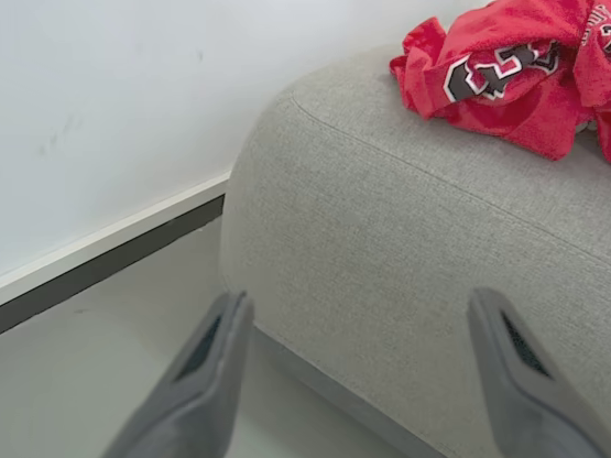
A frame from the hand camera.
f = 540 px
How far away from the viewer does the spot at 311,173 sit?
43.6 centimetres
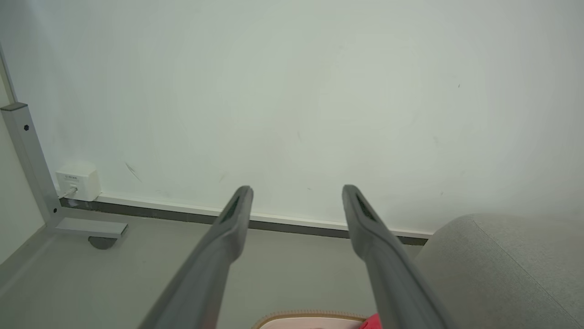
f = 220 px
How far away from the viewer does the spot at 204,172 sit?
67.8 centimetres
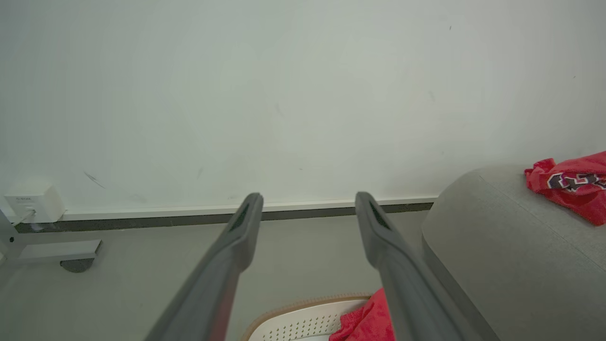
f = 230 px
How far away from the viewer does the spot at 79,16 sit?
40.2 centimetres
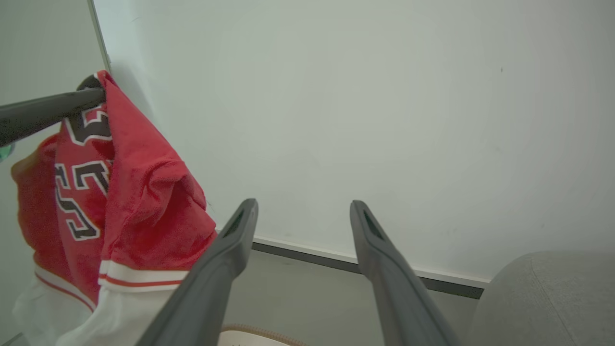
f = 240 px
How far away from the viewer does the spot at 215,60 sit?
68.3 centimetres
